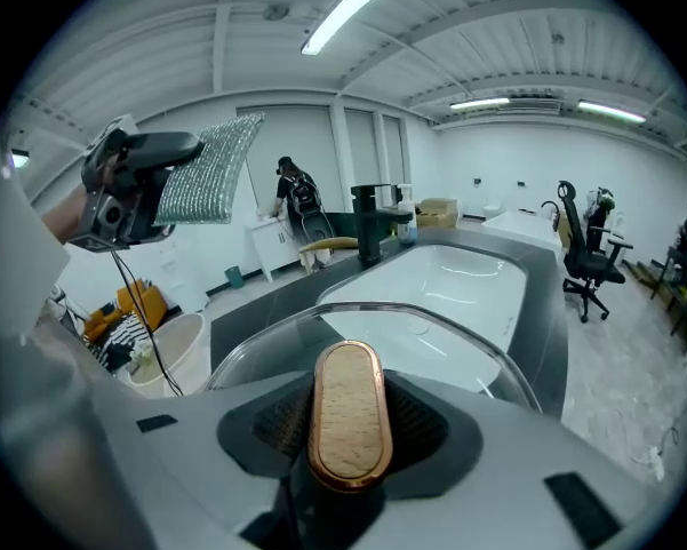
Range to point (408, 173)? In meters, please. 3.723 meters.
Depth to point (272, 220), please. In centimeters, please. The depth is 223.6 centimeters.
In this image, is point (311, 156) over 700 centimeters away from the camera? no
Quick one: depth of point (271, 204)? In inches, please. The depth is 101.9 inches.
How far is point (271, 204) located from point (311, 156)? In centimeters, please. Best guess: 110.5 centimeters.
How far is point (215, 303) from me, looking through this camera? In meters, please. The camera is 2.084 meters from point (215, 303).
